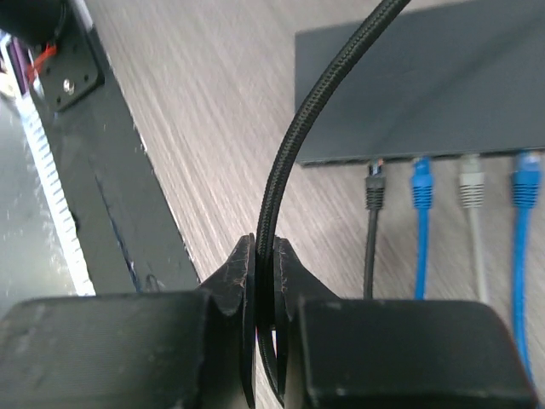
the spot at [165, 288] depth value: 11 inches
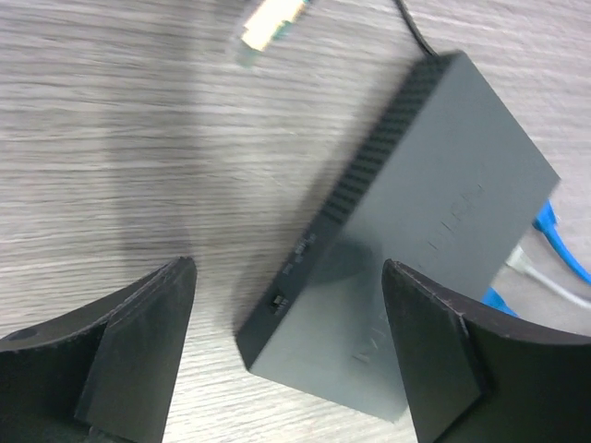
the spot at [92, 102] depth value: 5 inches
